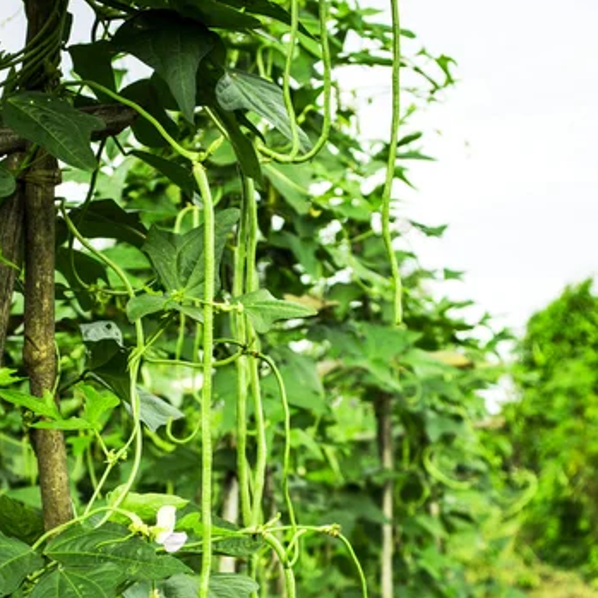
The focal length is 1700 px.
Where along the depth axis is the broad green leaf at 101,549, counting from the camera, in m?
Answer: 1.24 m
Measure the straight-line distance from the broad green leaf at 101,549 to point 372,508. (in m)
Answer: 1.16 m
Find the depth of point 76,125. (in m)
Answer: 1.25 m
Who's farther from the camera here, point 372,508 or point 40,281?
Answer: point 372,508
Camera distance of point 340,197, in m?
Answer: 1.99 m
